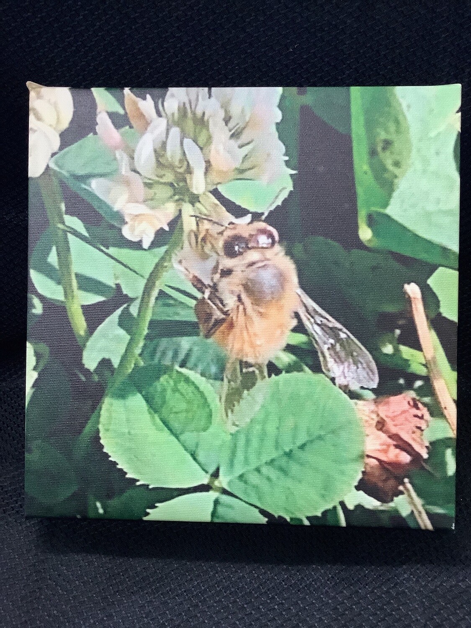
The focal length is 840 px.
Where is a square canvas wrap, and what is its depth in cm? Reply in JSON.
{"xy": [245, 306], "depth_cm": 39.7}
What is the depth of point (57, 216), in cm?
40.3
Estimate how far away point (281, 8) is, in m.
0.425
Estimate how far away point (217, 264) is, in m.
0.398
